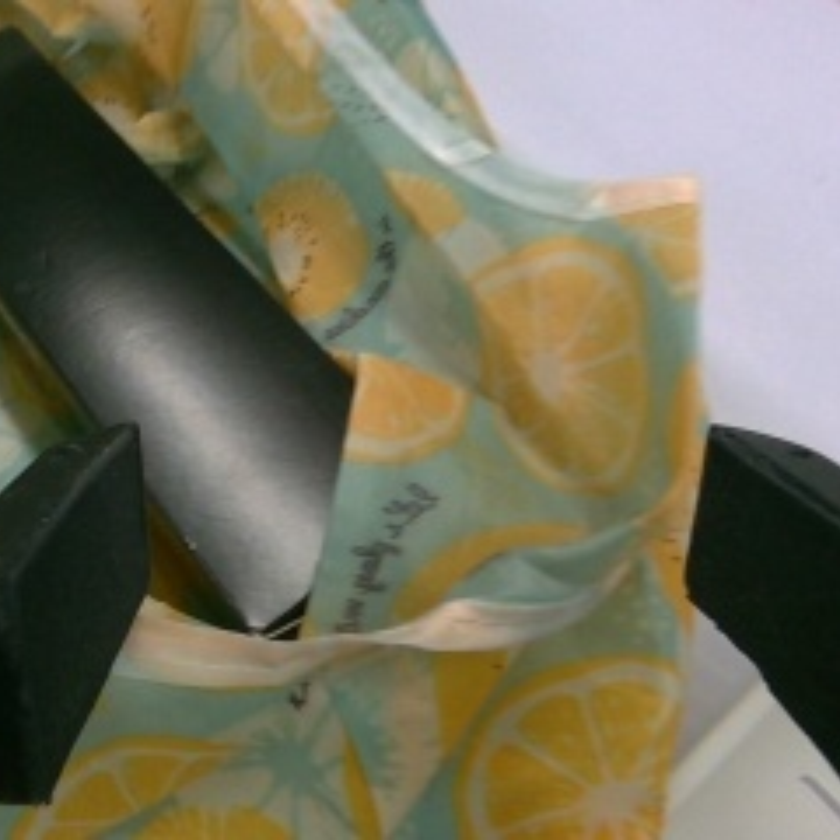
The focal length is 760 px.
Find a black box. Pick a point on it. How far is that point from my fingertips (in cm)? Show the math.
Where the fingertips would meet: pixel (412, 463), depth ≈ 11.2 cm
Black box: pixel (120, 330), depth ≈ 16.0 cm
Ahead = object depth - fingertip depth = 16.0 - 11.2 = 4.8 cm
Right of the fingertips ≈ -5.8 cm
Down from the fingertips ≈ -2.5 cm
Distance = sqrt(ahead^2 + right^2 + down^2) = sqrt(4.8^2 + (-5.8)^2 + (-2.5)^2) = 7.9 cm
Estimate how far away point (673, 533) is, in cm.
12.6
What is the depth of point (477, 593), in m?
0.130
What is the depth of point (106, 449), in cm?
8.7
